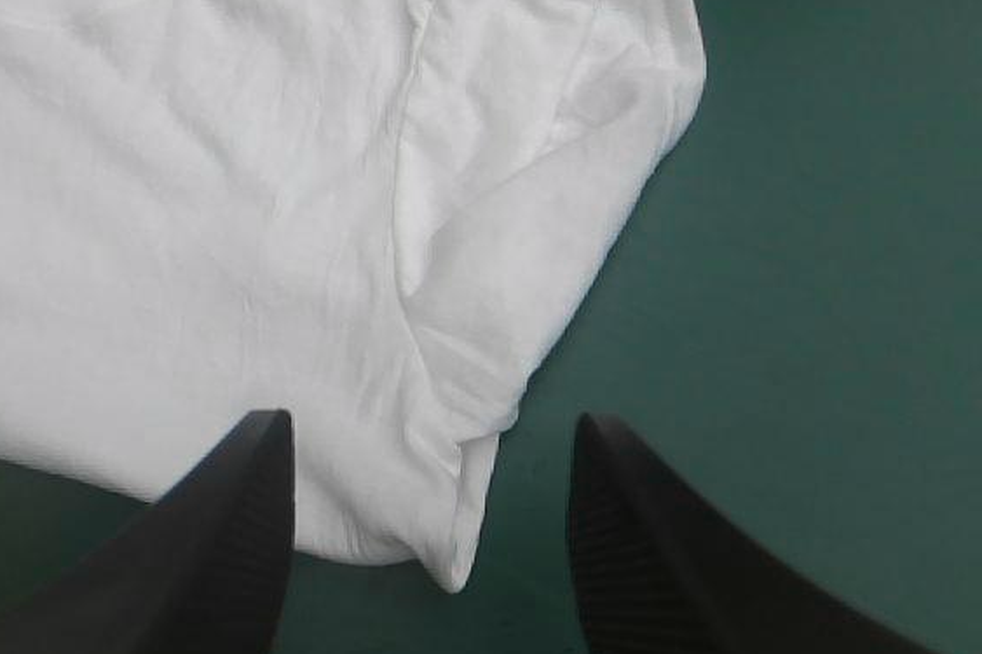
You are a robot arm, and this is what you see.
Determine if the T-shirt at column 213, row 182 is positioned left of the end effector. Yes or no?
Yes.
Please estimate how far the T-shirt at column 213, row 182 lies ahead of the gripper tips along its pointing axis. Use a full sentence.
Ignoring sideways offset, the T-shirt at column 213, row 182 is ahead of the fingertips along the gripper's pointing direction by 20.2 centimeters.
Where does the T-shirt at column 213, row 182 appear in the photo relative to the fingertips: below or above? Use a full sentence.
In the photo, the T-shirt at column 213, row 182 is above the fingertips.
